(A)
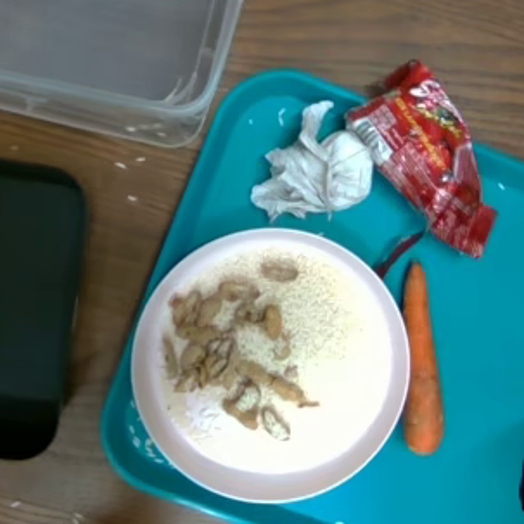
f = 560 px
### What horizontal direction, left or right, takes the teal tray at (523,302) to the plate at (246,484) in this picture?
left

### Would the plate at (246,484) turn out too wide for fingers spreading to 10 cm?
yes

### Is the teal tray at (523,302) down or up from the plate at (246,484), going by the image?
up

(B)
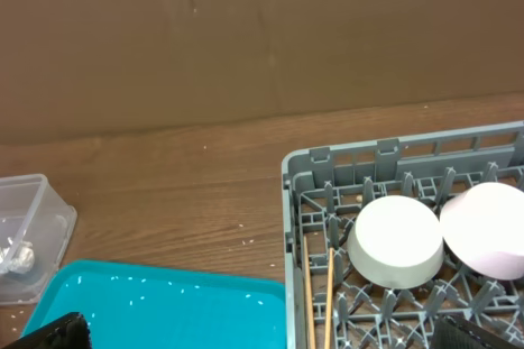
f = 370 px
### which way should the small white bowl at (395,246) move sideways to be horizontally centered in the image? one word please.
left

